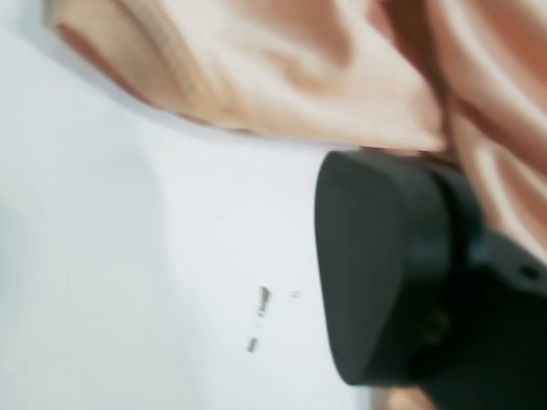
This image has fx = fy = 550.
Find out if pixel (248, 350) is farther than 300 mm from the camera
nope

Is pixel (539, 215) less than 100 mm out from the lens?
nope

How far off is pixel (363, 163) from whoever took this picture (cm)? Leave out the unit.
9.1

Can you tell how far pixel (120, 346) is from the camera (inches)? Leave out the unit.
6.6

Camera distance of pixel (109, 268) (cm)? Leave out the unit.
17.6

